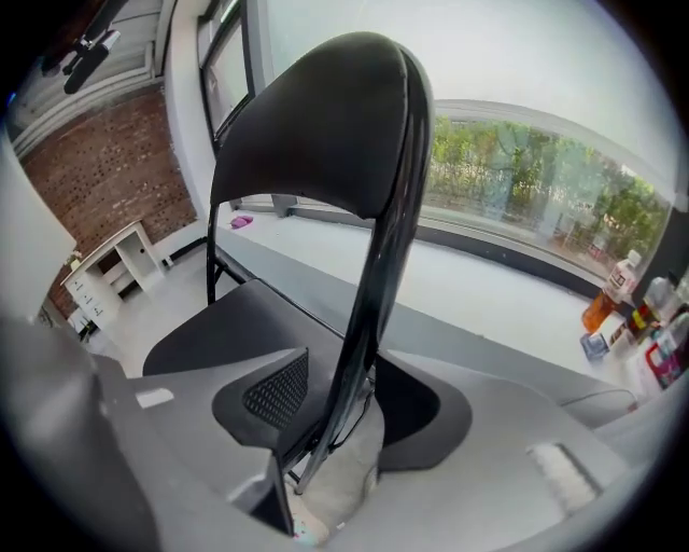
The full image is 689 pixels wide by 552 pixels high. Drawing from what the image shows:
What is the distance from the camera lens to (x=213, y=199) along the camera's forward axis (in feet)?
0.954

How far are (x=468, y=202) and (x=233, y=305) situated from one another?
73.2 cm

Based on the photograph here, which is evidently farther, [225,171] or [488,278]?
[488,278]

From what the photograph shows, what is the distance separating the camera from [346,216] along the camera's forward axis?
0.650 metres

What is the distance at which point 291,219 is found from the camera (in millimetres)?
823

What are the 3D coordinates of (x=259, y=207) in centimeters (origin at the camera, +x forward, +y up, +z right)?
(110.0, 49.3, -60.0)

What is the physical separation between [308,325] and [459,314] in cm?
29.0

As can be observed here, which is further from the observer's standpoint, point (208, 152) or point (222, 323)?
point (208, 152)

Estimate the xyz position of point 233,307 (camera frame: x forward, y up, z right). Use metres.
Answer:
(0.337, -0.080, -0.250)

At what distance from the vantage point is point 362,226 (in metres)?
0.624

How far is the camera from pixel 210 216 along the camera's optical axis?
31.4cm

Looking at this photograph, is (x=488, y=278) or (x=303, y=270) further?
(x=303, y=270)

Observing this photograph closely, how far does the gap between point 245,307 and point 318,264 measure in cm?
22.0

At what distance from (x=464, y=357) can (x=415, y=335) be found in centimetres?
11.7

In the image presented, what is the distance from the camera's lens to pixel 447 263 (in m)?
0.391

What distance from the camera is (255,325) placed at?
0.976ft

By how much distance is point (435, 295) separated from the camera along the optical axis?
31.5 centimetres
